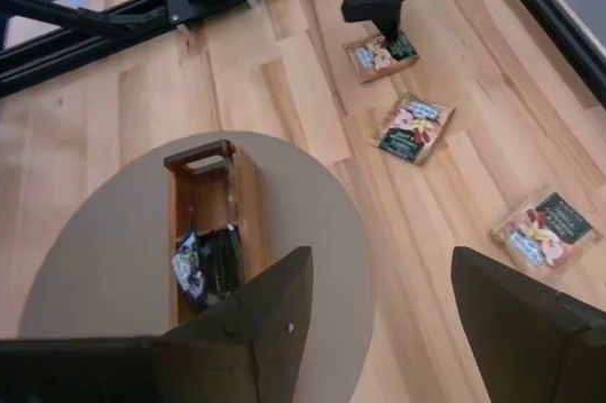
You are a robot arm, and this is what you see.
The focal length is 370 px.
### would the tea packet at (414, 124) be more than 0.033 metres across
yes

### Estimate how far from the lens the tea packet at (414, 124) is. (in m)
roughly 0.393 metres

